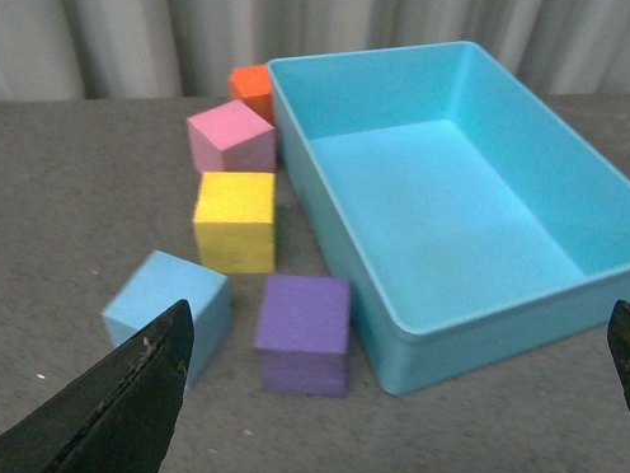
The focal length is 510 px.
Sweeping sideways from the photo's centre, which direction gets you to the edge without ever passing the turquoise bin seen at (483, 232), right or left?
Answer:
left
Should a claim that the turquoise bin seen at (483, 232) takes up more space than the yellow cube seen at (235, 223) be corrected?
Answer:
no
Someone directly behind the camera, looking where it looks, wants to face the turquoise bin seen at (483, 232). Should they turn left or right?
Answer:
right
